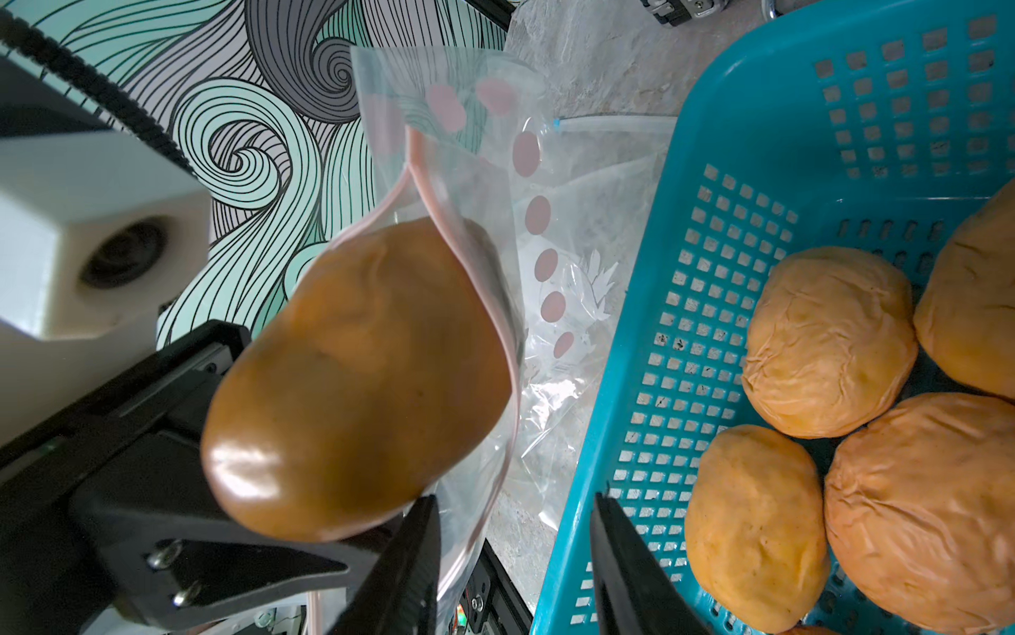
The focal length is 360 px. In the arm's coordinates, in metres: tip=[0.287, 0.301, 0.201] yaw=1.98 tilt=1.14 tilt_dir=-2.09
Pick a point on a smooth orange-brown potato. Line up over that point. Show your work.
Smooth orange-brown potato: at (356, 379)
Going straight down, the gripper lands at: (746, 493)
Gap right in the picture ~ -0.002 m
Gap up in the picture ~ 0.029 m
Picture right, in the arm's axes = (cos(yaw), sin(yaw)) = (cos(1.98), sin(1.98)) = (-0.398, 0.917)
Picture up, in the arm's axes = (-sin(yaw), cos(yaw)) = (-0.917, -0.398)
Move = gap right * picture right + gap up * picture up = -0.002 * (-0.398, 0.917) + 0.029 * (-0.917, -0.398) = (-0.026, -0.013) m
Target = tip + move = (0.287, 0.301) + (-0.026, -0.013) = (0.261, 0.288) m
Length of the move = sqrt((-0.026)**2 + (-0.013)**2) = 0.029 m
Lined up before the move (within 0.02 m)? 0.029 >= 0.02, so no
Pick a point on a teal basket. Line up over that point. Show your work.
Teal basket: at (731, 136)
Going straight down, the gripper lands at: (746, 493)
Gap right in the picture ~ 0.036 m (measured in the arm's xy plane; from this camera angle, the point appears left of the landing spot)
Gap up in the picture ~ 0.163 m
Picture right, in the arm's axes = (cos(yaw), sin(yaw)) = (cos(1.98), sin(1.98)) = (-0.398, 0.917)
Picture up, in the arm's axes = (-sin(yaw), cos(yaw)) = (-0.917, -0.398)
Move = gap right * picture right + gap up * picture up = 0.036 * (-0.398, 0.917) + 0.163 * (-0.917, -0.398) = (-0.164, -0.032) m
Target = tip + move = (0.287, 0.301) + (-0.164, -0.032) = (0.123, 0.269) m
Length of the move = sqrt((-0.164)**2 + (-0.032)**2) = 0.167 m
Lined up before the move (within 0.02 m)? 0.167 >= 0.02, so no
